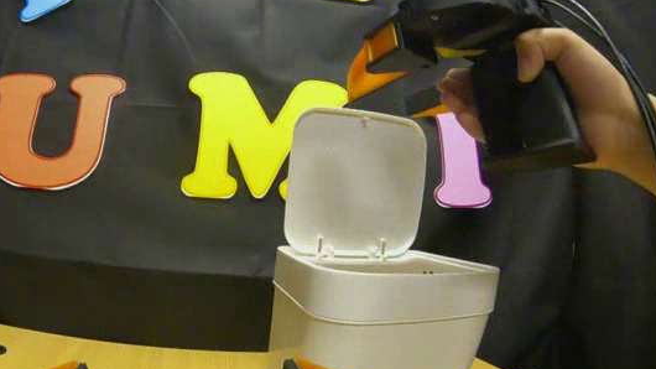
Find which of the white desktop bin @ column 363, row 332 and pixel column 4, row 266 lies farther from the camera.
A: pixel column 4, row 266
B: the white desktop bin @ column 363, row 332
A

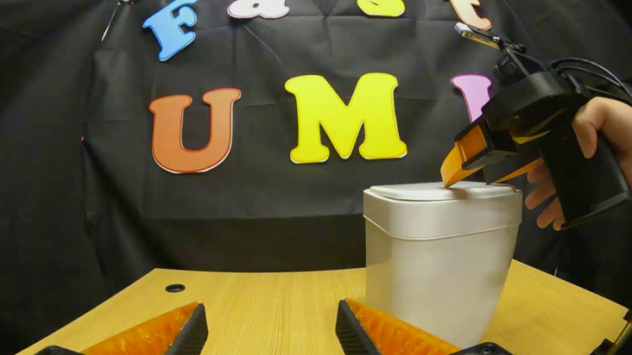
Find which of the white desktop bin @ column 440, row 259 and pixel column 147, row 259 lies farther from the camera.
A: pixel column 147, row 259
B: the white desktop bin @ column 440, row 259
A

